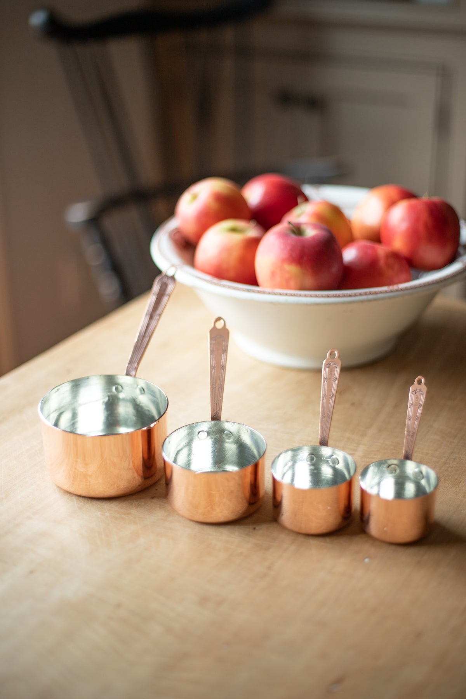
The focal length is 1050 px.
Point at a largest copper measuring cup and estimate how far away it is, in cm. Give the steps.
Pixel: (110, 423)
Edge pixels: (78, 494), (170, 276)
Span in the image = sqrt((170 - 78)^2 + (494 - 276)^2) = 237 px
Real span: about 16.9 cm
Distance = focal length * real span / span in the image = 1050 * 16.9 / 237 = 74.9 cm
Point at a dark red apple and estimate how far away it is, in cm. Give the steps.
Pixel: (299, 258)
Edge pixels: (256, 256), (342, 259)
Span in the image = sqrt((342 - 256)^2 + (259 - 256)^2) = 86 px
Real span: about 7.0 cm
Distance = focal length * real span / span in the image = 1050 * 7.0 / 86 = 85.5 cm
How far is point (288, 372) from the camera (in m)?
0.910
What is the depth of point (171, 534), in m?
0.699
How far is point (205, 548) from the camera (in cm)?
68.7
